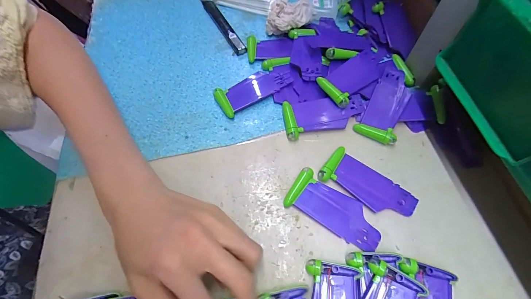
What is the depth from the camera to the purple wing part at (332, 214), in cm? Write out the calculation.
Edge pixels: (291, 185), (381, 236)
Real size parallel to the image plane: about 9.7 cm
Apparent size = sqrt((381 - 291)^2 + (236 - 185)^2) = 103 px
Focal length: about 260 px
Distance = focal length * real size / apparent size = 260 * 9.7 / 103 = 24.5 cm
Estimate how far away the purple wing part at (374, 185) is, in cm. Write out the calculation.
Edge pixels: (327, 160), (409, 216)
Real size parallel to the image plane: about 9.7 cm
Apparent size = sqrt((409 - 327)^2 + (216 - 160)^2) = 99 px
Distance = focal length * real size / apparent size = 260 * 9.7 / 99 = 25.5 cm
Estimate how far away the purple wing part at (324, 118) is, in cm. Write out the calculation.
Edge pixels: (282, 116), (365, 109)
Real size parallel to the image plane: about 9.2 cm
Apparent size = sqrt((365 - 282)^2 + (116 - 109)^2) = 83 px
Distance = focal length * real size / apparent size = 260 * 9.2 / 83 = 28.8 cm
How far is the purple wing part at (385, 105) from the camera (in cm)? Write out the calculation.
Edge pixels: (401, 70), (372, 139)
Real size parallel to the image plane: about 8.4 cm
Apparent size = sqrt((401 - 372)^2 + (139 - 70)^2) = 75 px
Distance = focal length * real size / apparent size = 260 * 8.4 / 75 = 29.1 cm
